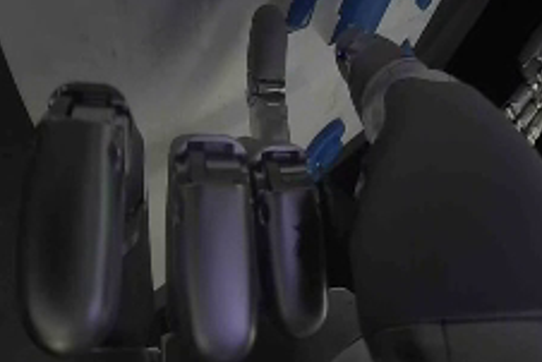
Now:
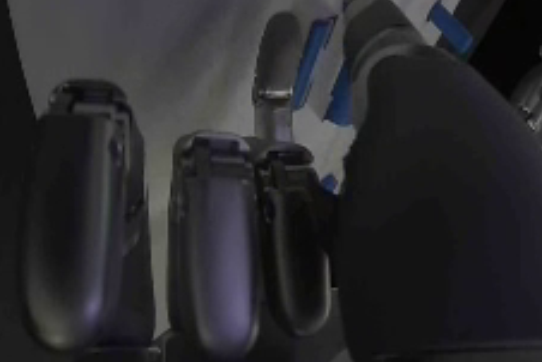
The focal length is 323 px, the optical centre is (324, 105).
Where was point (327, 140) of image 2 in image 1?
[336, 72]
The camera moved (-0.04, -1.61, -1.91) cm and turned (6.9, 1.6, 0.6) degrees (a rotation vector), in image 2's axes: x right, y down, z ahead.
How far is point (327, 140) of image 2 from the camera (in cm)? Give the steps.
Match in image 1: (336, 72)
Lens distortion: too large to triangulate
Depth by eye ≈ 31.4 cm
